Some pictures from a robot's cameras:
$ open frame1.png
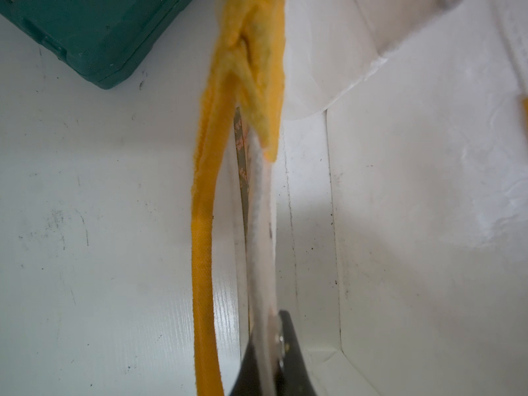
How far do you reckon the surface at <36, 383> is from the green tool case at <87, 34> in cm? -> 32.7 cm
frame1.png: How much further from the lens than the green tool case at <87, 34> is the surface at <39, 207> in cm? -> 4.0 cm
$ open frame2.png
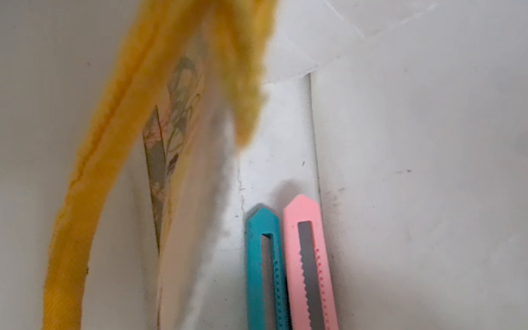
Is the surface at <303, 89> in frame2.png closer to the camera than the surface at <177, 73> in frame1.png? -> no
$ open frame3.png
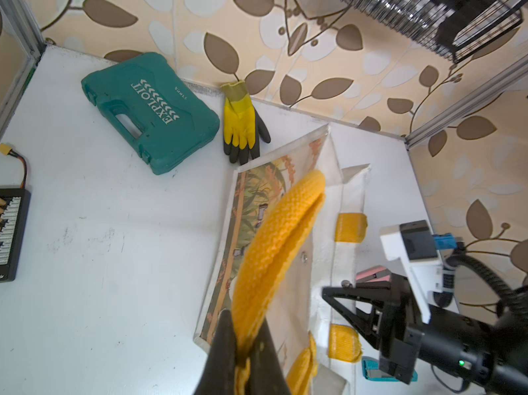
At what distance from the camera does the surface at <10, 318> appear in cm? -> 29.3 cm
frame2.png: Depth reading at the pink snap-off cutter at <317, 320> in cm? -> 29.0 cm
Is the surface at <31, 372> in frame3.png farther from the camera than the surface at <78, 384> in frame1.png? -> yes
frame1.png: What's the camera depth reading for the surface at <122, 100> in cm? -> 25.3 cm
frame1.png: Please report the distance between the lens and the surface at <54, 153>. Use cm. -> 24.0 cm
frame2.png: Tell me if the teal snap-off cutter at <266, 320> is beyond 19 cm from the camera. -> yes
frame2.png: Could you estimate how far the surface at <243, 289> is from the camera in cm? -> 28.0 cm
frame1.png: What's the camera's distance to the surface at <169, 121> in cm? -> 26.2 cm
